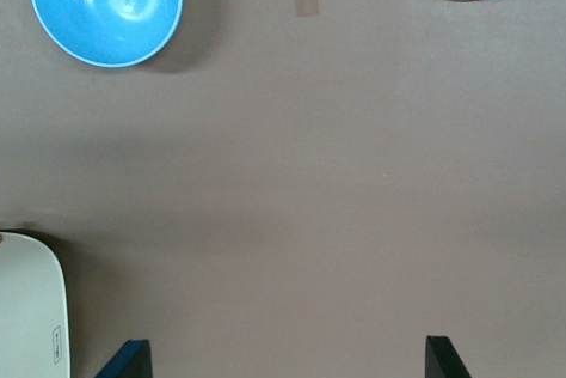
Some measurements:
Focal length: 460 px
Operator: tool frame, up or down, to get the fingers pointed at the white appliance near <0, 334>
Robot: down
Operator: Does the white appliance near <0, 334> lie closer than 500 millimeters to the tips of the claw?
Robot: yep
